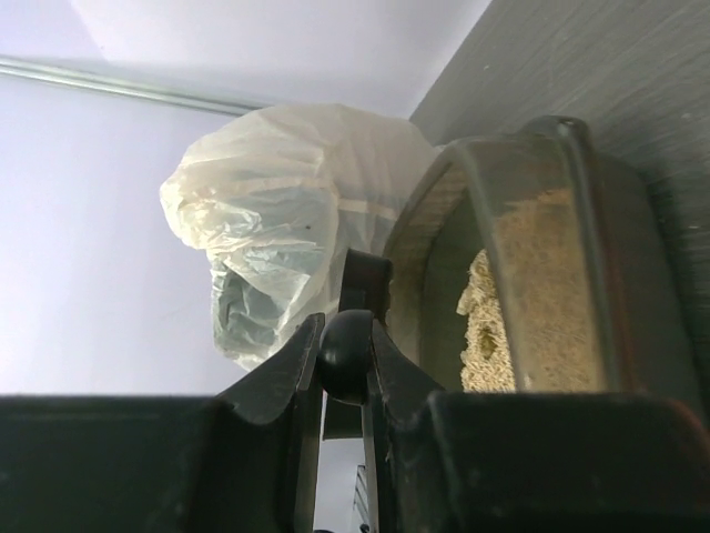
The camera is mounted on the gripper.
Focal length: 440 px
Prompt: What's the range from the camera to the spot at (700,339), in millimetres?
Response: 212 millimetres

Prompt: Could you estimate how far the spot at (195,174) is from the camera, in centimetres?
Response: 34 centimetres

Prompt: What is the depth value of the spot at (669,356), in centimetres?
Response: 20 centimetres

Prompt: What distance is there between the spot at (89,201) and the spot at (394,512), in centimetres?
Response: 97 centimetres

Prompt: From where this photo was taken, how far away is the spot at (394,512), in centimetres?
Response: 7 centimetres

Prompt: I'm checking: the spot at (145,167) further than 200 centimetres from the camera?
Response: no

